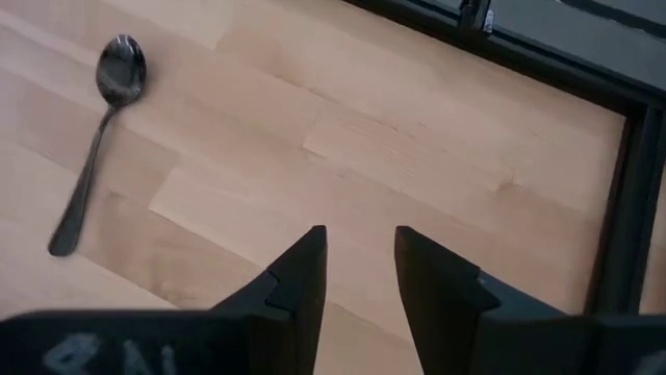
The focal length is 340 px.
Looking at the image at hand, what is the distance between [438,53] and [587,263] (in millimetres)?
205

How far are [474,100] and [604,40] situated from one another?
12.6cm

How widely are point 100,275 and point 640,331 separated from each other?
0.903 ft

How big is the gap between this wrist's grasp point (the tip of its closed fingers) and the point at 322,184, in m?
0.150

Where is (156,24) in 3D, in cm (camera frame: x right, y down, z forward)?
(-15.3, -14.3, 29.1)

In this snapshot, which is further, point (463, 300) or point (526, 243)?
point (526, 243)

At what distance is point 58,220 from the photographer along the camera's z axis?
238mm

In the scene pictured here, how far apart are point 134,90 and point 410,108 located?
22.2 cm

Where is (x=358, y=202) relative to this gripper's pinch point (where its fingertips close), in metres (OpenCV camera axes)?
(0.009, -0.008, 0.145)

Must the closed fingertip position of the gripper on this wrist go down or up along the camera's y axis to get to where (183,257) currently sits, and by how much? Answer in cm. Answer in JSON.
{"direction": "down", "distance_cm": 3.0}

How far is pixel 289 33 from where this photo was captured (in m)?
0.296

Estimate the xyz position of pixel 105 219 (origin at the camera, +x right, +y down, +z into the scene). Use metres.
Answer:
(-0.162, 0.022, 0.240)

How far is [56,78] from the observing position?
0.270 m

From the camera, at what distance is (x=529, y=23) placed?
290 millimetres

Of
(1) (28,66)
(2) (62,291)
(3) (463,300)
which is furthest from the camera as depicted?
(1) (28,66)

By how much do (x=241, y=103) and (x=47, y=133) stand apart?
0.488 feet

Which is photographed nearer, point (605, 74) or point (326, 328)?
point (326, 328)

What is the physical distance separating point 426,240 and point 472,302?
0.035 meters

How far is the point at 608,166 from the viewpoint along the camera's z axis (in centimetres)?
27.4

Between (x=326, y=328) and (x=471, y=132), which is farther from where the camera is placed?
(x=471, y=132)

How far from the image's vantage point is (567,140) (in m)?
0.279

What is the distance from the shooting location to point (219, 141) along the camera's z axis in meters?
0.262

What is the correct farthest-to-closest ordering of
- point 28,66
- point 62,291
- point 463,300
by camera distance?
1. point 28,66
2. point 62,291
3. point 463,300

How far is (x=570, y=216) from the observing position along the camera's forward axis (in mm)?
260

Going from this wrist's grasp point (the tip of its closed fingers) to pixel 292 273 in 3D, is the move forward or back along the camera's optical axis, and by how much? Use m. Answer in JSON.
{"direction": "back", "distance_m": 0.036}

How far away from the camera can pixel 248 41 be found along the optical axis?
291mm

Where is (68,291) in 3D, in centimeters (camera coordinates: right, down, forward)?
(-17.7, 6.9, 22.4)
